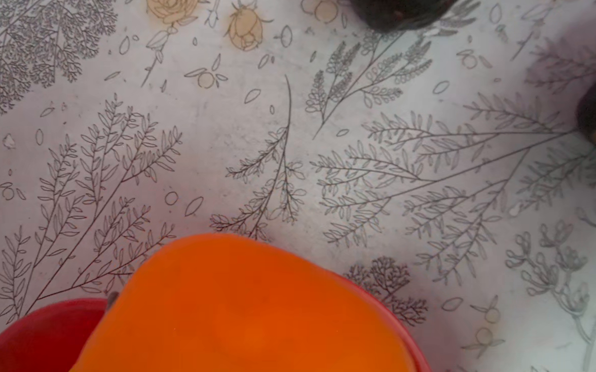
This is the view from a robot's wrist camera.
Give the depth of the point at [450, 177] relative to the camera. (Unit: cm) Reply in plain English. The distance between the lens and the point at [450, 177] is 16.3 cm.
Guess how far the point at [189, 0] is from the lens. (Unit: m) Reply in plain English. The distance between the lens and the point at [189, 0] is 0.155 m.
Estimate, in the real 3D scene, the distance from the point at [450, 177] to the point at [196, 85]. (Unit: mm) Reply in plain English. The estimated distance from the point at [196, 85] to the point at [450, 177] is 120 mm.
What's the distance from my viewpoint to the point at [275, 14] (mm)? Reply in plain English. Along the camera's viewing axis, the point at [275, 14] is 158 mm out.
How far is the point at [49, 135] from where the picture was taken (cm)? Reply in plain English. The point at [49, 135] lies at roughly 14.5 cm from the camera.
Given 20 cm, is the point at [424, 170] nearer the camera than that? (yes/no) yes
